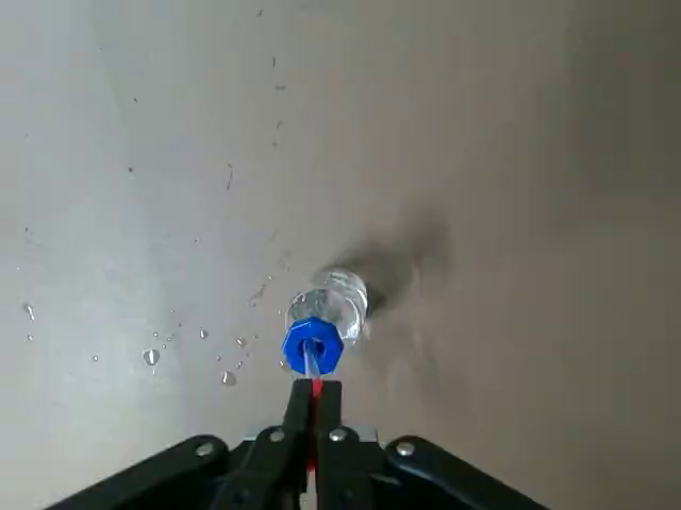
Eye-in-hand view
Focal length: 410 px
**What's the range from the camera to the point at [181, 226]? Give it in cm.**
Around 34.9 centimeters.

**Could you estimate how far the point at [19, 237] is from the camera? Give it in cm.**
Around 36.5 centimeters.

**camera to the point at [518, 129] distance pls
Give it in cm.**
Around 30.9 centimeters.

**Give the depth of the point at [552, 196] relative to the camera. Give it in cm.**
Around 31.7 centimeters.

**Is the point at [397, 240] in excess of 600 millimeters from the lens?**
No.

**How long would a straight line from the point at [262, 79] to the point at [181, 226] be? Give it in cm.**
Around 13.9 centimeters.

